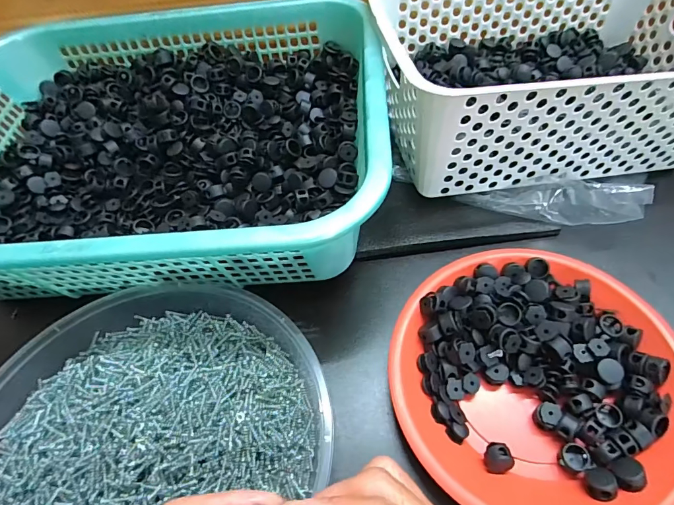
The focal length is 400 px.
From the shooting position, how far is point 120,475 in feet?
0.824

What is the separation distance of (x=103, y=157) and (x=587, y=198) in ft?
1.435

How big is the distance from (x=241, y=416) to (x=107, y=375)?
9.7 cm

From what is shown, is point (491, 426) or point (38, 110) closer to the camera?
point (491, 426)

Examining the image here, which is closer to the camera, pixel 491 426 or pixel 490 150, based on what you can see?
pixel 491 426

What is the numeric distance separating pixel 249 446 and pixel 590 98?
1.120 feet

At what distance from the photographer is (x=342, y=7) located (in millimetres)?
389

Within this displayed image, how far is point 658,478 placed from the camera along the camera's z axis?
21.5 cm

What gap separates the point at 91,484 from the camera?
256 millimetres

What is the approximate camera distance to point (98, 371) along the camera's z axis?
283 millimetres

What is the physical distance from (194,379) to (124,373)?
0.148 ft

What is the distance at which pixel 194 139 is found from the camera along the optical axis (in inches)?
15.45

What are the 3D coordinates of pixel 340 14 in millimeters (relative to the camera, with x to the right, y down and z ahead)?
(6, -221, 394)

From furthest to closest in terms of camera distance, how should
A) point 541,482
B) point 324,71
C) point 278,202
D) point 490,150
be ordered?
1. point 324,71
2. point 278,202
3. point 490,150
4. point 541,482

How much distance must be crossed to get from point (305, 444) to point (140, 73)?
1.277ft

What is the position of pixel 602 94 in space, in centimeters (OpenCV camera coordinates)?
(19.6, -11.5, 28.9)

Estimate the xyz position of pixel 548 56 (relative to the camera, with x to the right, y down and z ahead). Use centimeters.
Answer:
(21.9, -19.9, 41.1)

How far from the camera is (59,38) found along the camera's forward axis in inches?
17.59

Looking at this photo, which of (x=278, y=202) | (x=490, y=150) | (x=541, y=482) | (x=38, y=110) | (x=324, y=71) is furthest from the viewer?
(x=38, y=110)

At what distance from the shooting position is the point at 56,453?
0.865ft

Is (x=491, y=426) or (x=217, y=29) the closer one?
(x=491, y=426)

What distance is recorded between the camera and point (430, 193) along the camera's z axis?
1.182 ft

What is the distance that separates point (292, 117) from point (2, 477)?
13.86 inches
